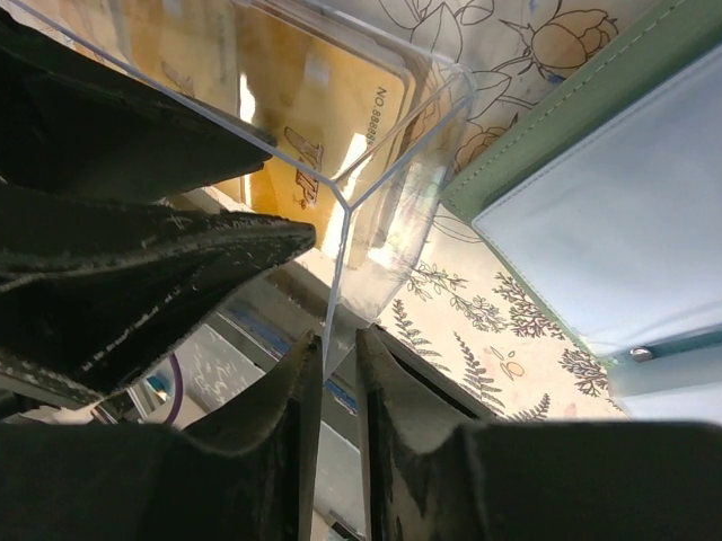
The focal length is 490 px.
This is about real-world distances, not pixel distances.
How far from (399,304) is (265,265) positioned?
8.4cm

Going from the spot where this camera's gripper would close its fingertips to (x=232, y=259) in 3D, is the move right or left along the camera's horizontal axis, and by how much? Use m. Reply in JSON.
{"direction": "left", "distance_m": 0.030}

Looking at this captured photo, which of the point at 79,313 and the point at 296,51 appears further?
the point at 296,51

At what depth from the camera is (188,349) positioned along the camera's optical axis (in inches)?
18.65

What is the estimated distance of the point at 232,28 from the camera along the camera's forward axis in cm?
15.3

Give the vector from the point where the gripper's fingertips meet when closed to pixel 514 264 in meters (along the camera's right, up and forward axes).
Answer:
(0.057, 0.022, 0.014)

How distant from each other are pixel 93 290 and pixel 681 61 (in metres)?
0.146

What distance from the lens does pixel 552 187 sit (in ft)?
0.456

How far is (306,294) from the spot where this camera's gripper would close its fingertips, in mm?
120

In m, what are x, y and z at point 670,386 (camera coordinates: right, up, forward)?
(0.088, -0.033, 0.140)

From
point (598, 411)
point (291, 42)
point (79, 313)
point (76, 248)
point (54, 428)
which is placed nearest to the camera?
point (54, 428)

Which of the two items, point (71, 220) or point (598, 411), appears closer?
point (71, 220)

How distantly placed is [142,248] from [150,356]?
49mm

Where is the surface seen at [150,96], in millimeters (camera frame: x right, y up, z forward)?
(-60, 50, 137)

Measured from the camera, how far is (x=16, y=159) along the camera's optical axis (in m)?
0.129

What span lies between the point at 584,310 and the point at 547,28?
0.286 feet

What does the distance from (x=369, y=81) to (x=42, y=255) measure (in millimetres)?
94

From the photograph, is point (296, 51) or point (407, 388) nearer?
point (407, 388)

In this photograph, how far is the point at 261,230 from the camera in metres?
0.137

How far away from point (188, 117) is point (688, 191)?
5.33 inches

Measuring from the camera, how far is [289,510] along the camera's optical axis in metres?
0.068

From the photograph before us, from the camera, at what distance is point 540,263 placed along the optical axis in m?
0.158

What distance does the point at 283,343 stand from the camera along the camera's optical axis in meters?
0.319

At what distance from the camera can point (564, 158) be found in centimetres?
13.2

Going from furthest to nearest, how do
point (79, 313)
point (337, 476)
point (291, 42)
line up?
1. point (337, 476)
2. point (291, 42)
3. point (79, 313)

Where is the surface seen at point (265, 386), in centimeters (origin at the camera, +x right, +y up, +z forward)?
(-1.9, -2.3, 9.5)

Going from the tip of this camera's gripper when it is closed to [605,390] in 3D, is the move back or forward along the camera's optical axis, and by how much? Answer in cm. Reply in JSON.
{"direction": "forward", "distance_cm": 2.9}
